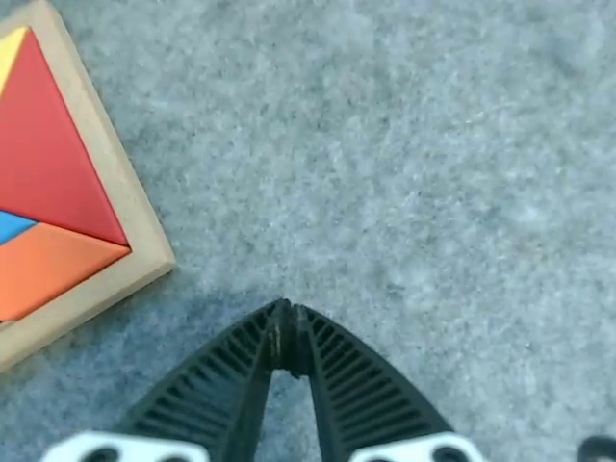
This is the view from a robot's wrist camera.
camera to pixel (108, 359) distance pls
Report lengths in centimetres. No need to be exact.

15 cm

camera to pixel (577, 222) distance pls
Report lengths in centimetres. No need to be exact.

13 cm

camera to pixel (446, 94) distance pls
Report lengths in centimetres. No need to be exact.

15 cm

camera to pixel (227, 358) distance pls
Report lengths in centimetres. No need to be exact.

10 cm

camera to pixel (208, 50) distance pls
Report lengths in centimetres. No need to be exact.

16 cm

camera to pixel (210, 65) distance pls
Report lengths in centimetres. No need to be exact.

16 cm

